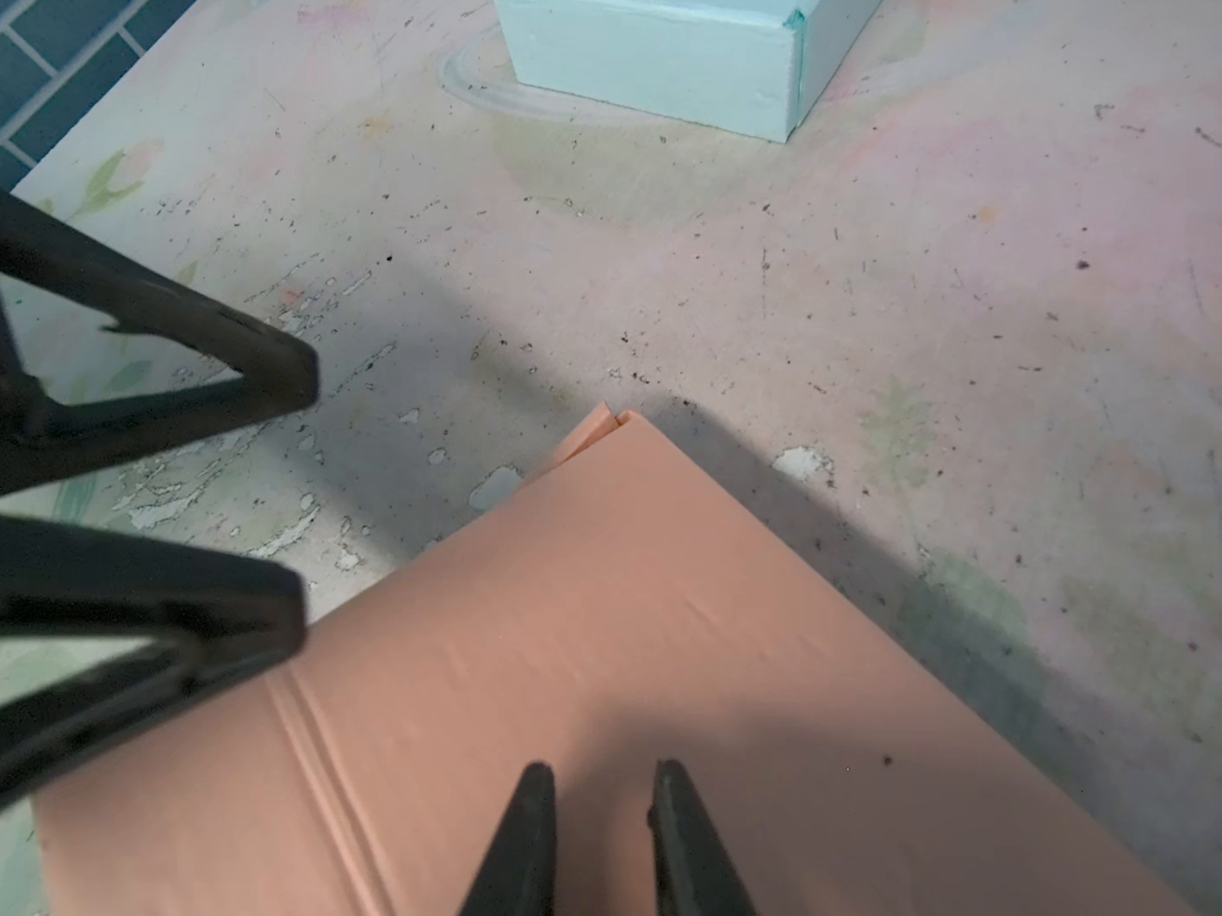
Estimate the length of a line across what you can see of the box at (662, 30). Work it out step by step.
True span ~ 15.8 cm
Edges: (503, 30), (859, 30)
Apparent span = 859 - 503 = 356 px
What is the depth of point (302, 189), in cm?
31.8
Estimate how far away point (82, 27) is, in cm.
46.8
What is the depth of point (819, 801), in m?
0.100
